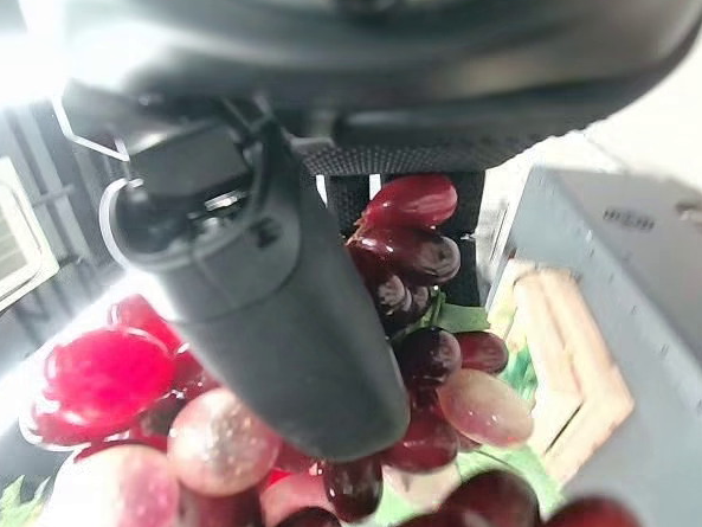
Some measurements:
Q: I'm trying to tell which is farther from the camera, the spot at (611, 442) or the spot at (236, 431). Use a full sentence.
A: Between the spot at (611, 442) and the spot at (236, 431), the object deeper in the scene is the spot at (611, 442).
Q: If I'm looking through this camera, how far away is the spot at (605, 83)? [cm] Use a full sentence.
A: Relative to the camera, the spot at (605, 83) sits at a depth of 5.3 cm.
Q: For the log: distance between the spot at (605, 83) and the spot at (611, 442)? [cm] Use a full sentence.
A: The spot at (605, 83) and the spot at (611, 442) sit about 72.5 cm from each other.
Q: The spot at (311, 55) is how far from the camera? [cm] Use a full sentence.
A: From where the picture was taken, the spot at (311, 55) is about 4.6 cm away.
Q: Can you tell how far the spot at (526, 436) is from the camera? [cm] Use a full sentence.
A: The distance between the lens and the spot at (526, 436) is 10.0 cm.
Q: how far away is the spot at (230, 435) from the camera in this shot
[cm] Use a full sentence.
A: From where the picture was taken, the spot at (230, 435) is about 7.7 cm away.
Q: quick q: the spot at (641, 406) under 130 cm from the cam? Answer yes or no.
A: yes
